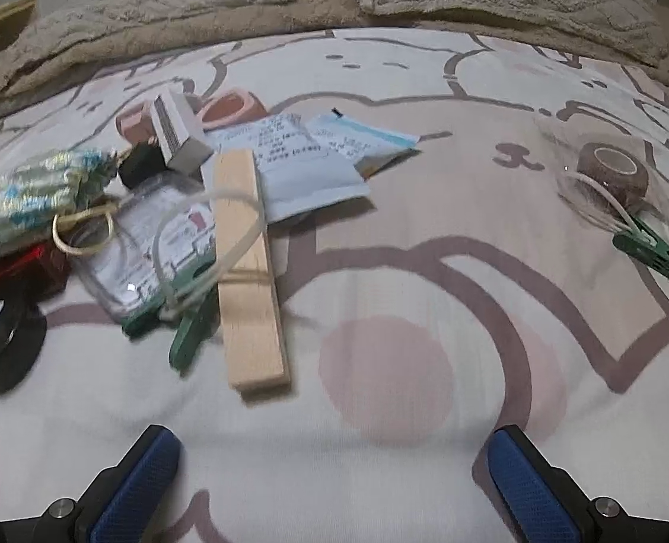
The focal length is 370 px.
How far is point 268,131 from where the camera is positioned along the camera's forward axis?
0.175 m

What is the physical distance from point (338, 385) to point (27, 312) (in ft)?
0.449

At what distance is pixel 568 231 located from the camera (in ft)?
0.495

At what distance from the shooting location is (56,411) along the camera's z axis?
0.099 meters

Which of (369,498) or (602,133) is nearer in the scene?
(369,498)

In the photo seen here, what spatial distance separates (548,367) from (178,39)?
2.181 feet

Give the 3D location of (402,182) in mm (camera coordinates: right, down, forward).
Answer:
(33, -45, 178)

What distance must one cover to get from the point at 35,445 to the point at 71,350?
4.2 centimetres

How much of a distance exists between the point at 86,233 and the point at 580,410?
213 millimetres

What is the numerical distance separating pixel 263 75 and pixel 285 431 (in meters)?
0.326

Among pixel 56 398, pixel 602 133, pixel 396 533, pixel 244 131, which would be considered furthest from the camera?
pixel 602 133

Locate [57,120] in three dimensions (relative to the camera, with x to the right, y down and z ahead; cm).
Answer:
(-37.5, -22.7, 36.6)

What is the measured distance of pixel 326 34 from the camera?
432mm

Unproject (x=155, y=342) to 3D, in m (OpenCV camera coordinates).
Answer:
(-0.064, 0.024, 0.119)

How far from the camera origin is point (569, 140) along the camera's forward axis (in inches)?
8.45

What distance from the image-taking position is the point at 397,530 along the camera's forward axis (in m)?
0.074

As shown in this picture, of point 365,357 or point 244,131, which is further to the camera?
point 244,131

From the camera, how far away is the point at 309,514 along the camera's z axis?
3.07 inches

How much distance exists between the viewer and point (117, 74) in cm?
46.2

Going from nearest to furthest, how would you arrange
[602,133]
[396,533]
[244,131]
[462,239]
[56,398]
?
[396,533]
[56,398]
[462,239]
[244,131]
[602,133]

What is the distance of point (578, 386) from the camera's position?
9.7 centimetres

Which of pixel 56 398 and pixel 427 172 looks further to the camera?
pixel 427 172

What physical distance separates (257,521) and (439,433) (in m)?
0.056
